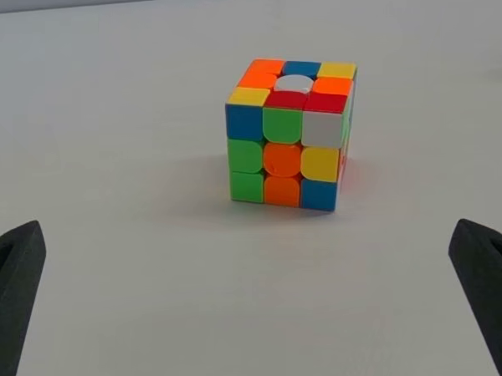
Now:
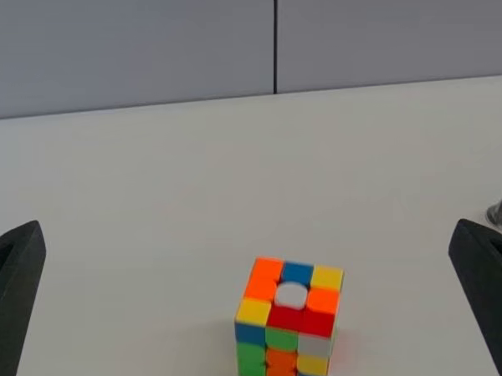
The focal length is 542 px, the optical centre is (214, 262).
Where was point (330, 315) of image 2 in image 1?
[340, 96]
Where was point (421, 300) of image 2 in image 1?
[445, 135]
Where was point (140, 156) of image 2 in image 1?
[130, 38]
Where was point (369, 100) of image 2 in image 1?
out of view
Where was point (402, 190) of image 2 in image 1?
[418, 54]
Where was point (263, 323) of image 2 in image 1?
[260, 104]
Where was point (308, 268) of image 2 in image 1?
[314, 64]
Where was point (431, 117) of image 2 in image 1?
[448, 2]
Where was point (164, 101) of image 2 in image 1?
out of view
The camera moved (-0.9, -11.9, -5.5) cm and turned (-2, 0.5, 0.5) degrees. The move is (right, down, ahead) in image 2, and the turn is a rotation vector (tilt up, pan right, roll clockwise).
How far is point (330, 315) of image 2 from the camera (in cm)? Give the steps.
Same point in image 1: (340, 96)
Lens distortion: small
With the camera's turn undone = (340, 96) rotated by (2, -0.5, -0.5) degrees = (335, 74)
Parallax in y = 74 - 315 = -241 px
Pixels from centre = 74 - 262 = -188 px
Depth = (focal length * move down - pixels from centre * move ahead) / parallax = (542 * (-11.9) - (-188) * (-5.5)) / (-241) = (-6449.8 - 1034) / (-241) = -7483.8 / (-241) = 31.1 cm
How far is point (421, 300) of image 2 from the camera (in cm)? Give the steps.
Same point in image 1: (445, 135)
Lens distortion: small
With the camera's turn undone = (445, 135) rotated by (2, -0.5, -0.5) degrees = (440, 113)
Parallax in y = 113 - 300 = -187 px
Pixels from centre = 113 - 262 = -149 px
Depth = (focal length * move down - pixels from centre * move ahead) / parallax = (542 * (-11.9) - (-149) * (-5.5)) / (-187) = (-6449.8 - 819.5) / (-187) = -7269.3 / (-187) = 38.9 cm
